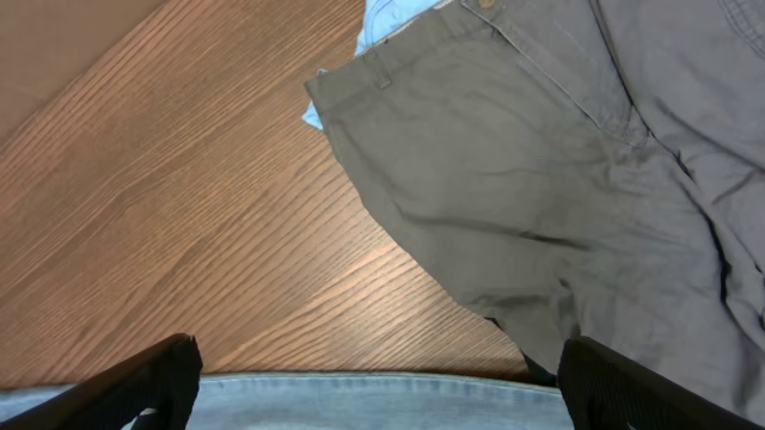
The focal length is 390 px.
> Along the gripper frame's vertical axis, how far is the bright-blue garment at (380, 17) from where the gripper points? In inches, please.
Up by 3.5 in.
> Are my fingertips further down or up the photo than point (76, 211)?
Down.
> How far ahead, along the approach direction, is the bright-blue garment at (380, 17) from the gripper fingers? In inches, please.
13.9 in.
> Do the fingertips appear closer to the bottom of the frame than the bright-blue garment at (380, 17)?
Yes.
